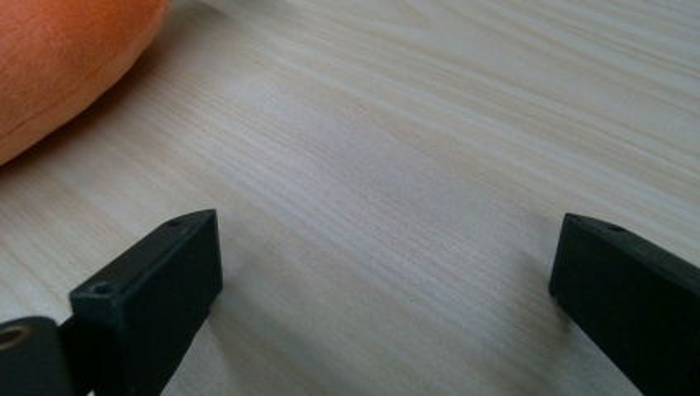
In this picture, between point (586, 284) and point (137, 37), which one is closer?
point (586, 284)

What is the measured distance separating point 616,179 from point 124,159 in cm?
16.1

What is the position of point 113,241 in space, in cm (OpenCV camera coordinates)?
(-7.0, 1.3, 10.5)

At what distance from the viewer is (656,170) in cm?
11.6

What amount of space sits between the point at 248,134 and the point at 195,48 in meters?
0.050

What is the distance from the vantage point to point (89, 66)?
106mm

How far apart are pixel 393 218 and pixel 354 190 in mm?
15

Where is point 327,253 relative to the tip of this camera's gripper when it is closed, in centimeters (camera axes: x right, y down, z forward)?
(-1.5, 1.0, -0.9)

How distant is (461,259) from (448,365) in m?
0.029

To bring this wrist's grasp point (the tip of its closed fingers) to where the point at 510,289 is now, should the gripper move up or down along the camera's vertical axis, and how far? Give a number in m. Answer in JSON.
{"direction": "down", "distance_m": 0.019}

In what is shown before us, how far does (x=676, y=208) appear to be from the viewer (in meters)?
0.110

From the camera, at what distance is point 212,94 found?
5.17 inches

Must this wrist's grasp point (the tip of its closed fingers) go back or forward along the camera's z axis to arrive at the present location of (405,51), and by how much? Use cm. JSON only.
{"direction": "forward", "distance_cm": 2.9}

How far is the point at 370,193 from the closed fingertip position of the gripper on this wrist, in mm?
8

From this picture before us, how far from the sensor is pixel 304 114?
127 mm

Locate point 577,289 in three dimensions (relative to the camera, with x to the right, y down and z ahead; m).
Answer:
(0.049, 0.020, 0.077)

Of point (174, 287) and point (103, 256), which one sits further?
point (103, 256)

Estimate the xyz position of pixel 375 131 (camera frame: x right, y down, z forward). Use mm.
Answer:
(9, -23, 124)

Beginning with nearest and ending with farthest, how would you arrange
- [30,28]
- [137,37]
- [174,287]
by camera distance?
[174,287], [30,28], [137,37]

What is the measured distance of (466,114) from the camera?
0.417 feet

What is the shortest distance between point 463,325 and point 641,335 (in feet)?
0.131

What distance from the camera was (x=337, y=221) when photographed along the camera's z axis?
10.8 centimetres

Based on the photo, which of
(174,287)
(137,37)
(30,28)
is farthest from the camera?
(137,37)

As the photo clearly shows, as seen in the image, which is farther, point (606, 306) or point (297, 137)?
point (297, 137)

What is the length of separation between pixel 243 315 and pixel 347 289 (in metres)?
0.029

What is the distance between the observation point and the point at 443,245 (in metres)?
0.105

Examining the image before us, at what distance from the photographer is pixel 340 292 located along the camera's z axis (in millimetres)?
99
